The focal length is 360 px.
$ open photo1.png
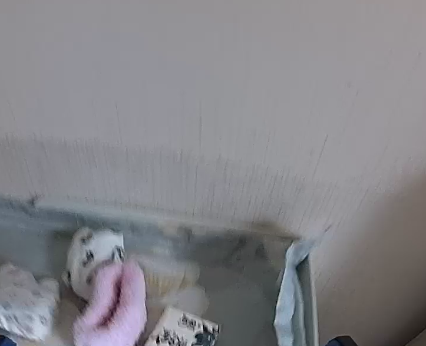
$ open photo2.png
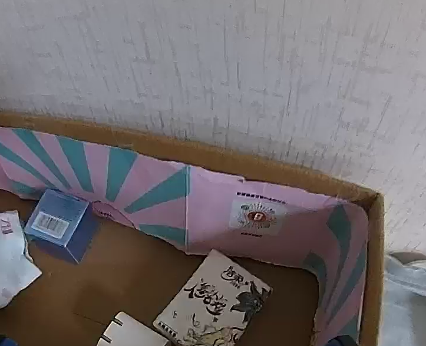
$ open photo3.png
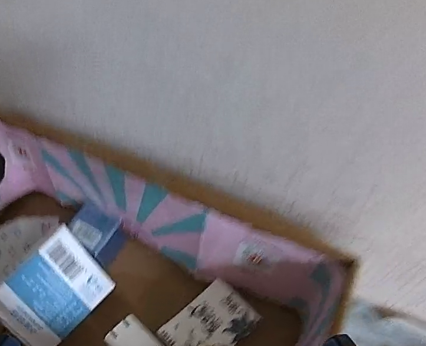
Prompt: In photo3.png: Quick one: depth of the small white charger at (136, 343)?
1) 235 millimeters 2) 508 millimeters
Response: 1

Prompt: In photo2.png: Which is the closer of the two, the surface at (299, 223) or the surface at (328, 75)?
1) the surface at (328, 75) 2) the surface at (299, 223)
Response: 1

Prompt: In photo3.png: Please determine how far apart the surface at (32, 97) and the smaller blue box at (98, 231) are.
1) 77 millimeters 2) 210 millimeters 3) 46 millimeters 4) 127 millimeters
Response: 4

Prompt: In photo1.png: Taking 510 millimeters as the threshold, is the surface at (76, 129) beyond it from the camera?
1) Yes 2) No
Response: 2

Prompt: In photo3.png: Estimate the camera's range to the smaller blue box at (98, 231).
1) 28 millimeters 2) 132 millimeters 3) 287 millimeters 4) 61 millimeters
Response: 3

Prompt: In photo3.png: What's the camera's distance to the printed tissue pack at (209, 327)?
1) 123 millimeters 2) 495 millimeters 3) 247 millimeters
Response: 3

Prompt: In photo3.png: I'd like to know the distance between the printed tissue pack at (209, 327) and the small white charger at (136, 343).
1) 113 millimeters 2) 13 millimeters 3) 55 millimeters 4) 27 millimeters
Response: 3

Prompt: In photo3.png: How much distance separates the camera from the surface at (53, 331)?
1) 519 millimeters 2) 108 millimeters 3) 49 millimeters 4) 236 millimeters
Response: 4

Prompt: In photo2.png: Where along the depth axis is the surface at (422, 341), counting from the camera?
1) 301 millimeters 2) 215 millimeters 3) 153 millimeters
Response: 2

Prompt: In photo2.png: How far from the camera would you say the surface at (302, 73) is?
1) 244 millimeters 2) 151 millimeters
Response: 2

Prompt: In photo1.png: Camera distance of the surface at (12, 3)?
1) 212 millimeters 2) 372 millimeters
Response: 1

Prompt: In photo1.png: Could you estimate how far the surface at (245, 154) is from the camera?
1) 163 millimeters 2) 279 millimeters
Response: 2

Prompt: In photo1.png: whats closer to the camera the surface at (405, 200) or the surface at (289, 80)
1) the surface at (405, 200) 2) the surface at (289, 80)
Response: 2

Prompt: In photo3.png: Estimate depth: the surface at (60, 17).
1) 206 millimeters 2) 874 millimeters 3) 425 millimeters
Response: 1

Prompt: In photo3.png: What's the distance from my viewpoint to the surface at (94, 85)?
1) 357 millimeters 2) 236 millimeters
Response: 2

